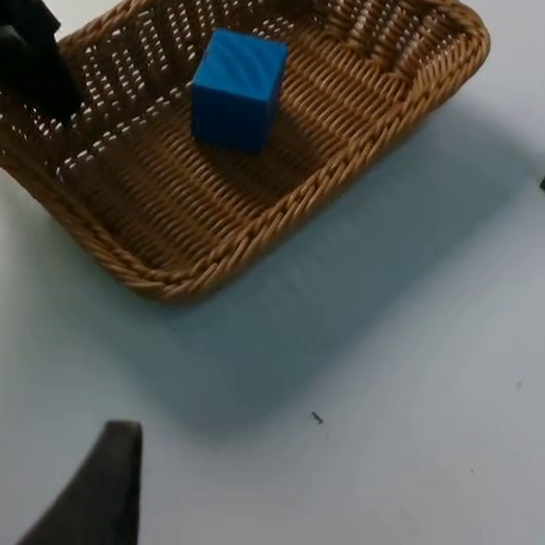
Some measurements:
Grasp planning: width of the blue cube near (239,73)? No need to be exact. Approximately 5 centimeters.
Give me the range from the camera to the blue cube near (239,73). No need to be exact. Approximately 46 centimeters.
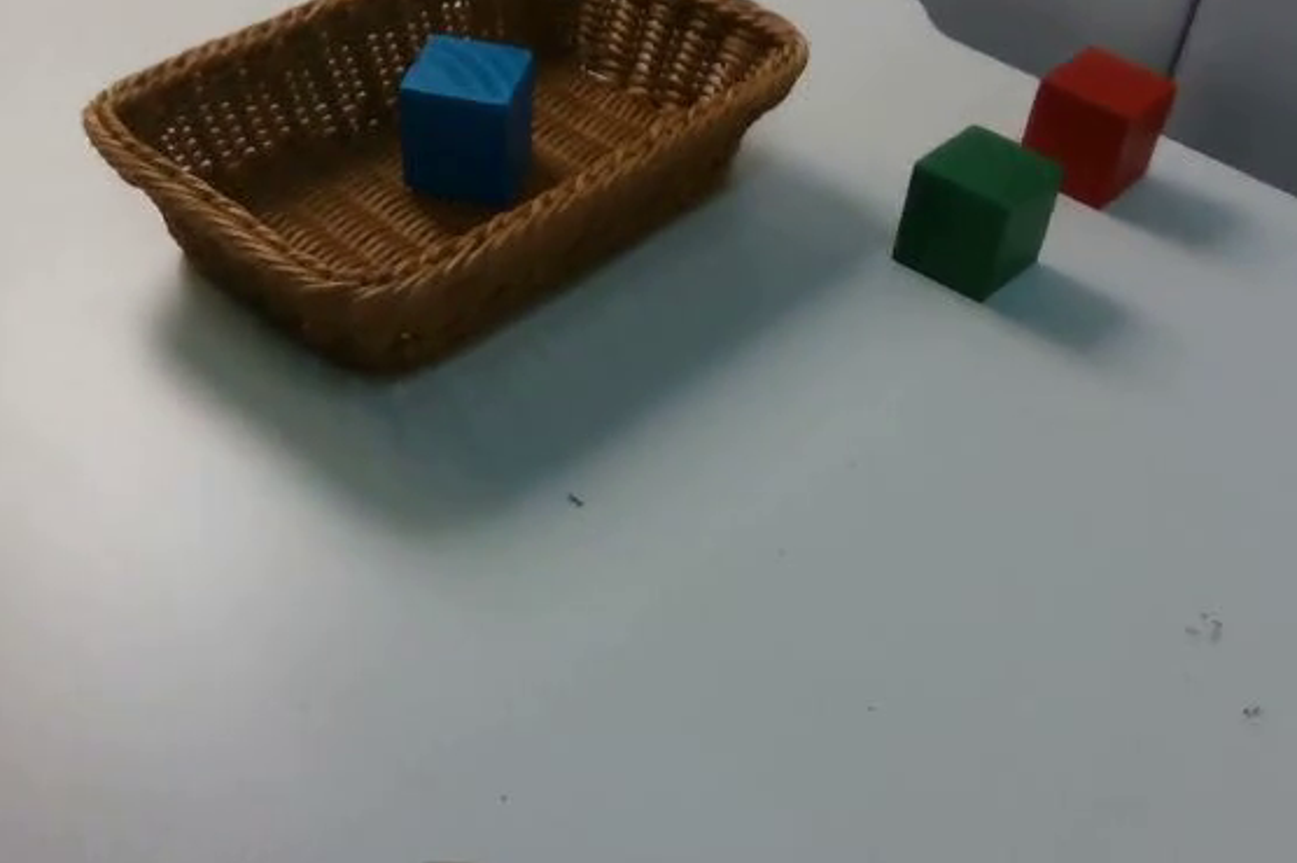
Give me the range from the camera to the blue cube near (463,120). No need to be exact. Approximately 64 centimeters.
